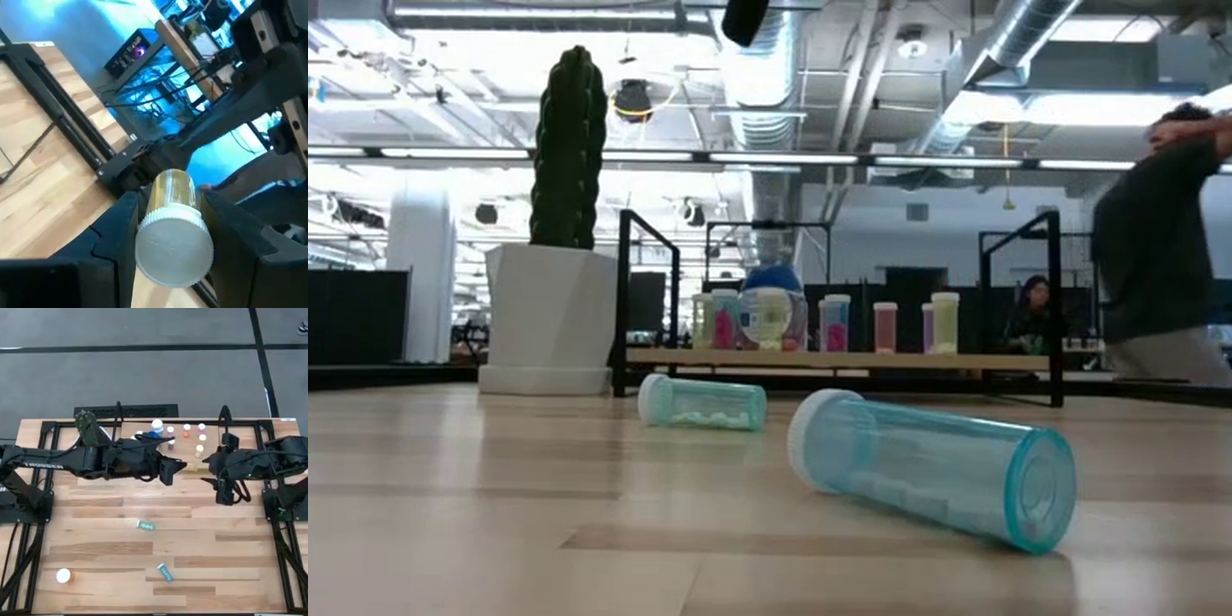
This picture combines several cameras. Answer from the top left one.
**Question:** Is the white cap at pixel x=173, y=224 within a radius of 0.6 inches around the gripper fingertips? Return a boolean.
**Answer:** false

